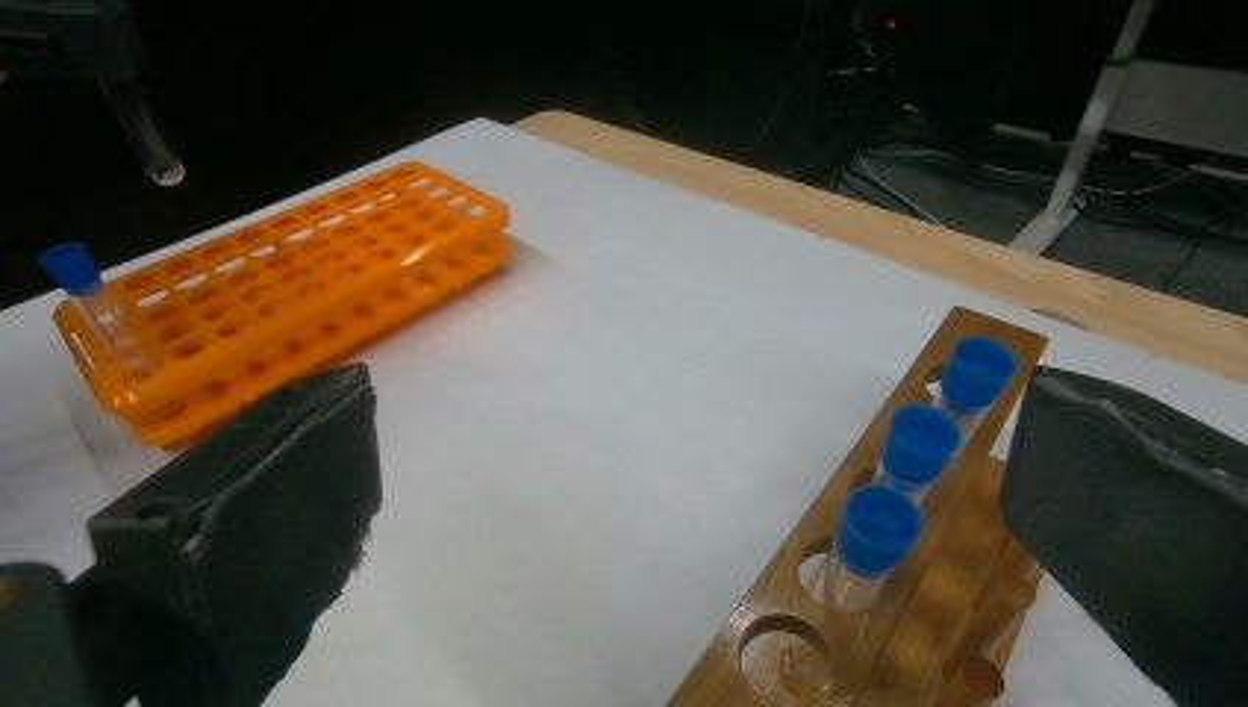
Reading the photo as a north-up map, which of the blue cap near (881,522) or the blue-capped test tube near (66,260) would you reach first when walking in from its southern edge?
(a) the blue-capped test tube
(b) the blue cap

b

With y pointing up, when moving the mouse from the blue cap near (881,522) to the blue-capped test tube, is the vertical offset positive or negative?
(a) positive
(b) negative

a

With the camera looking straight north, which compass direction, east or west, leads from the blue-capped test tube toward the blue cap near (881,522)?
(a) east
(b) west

a

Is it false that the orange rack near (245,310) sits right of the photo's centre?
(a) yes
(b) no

a

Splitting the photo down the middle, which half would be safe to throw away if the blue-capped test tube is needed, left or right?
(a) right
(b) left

a

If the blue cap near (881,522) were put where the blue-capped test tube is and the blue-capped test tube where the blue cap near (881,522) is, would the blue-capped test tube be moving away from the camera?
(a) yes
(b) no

b

